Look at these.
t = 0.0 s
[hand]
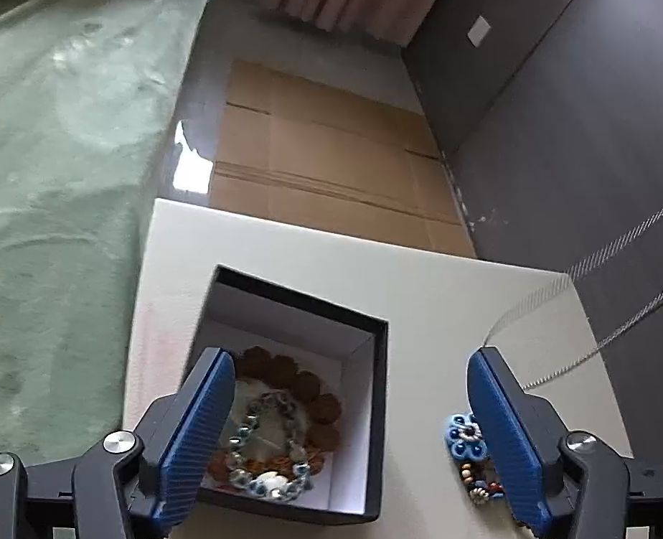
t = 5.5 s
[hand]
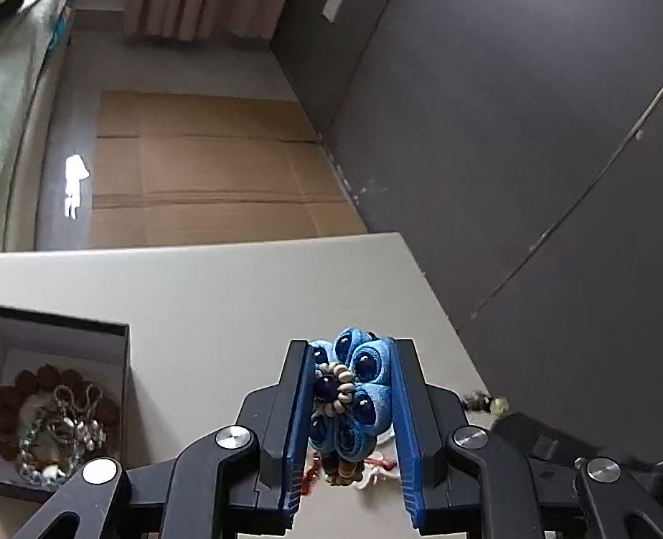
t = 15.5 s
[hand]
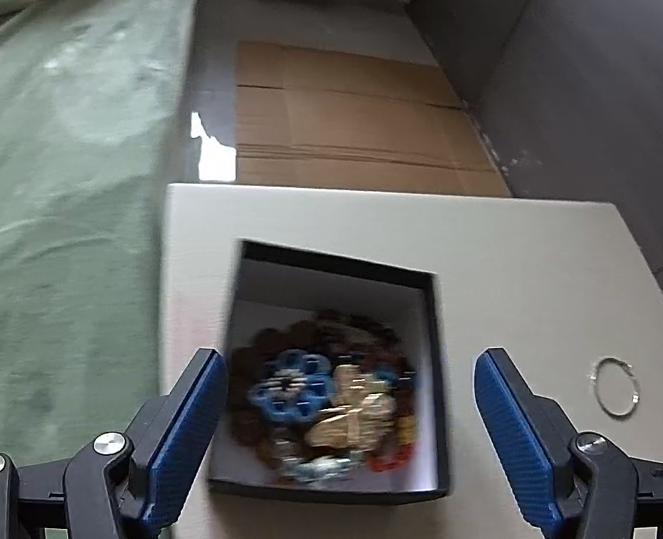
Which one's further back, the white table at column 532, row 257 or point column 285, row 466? white table at column 532, row 257
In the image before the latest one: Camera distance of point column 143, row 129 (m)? 1.090
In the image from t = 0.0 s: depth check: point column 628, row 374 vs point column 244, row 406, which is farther point column 628, row 374
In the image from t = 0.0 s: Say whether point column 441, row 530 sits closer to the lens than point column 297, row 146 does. yes
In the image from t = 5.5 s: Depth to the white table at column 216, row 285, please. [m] 0.363
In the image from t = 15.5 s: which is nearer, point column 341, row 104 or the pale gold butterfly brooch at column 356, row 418 pale gold butterfly brooch at column 356, row 418
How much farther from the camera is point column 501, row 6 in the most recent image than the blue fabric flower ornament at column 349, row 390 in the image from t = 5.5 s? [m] 0.872
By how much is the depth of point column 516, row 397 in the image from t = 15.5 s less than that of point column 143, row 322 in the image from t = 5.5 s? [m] 0.229
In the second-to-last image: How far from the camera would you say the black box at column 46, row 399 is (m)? 0.238
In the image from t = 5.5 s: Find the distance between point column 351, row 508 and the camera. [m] 0.281
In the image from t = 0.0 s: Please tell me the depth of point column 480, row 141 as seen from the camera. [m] 1.133
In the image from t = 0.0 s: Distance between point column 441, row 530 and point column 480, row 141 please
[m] 1.086
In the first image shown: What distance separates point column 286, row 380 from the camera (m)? 0.247
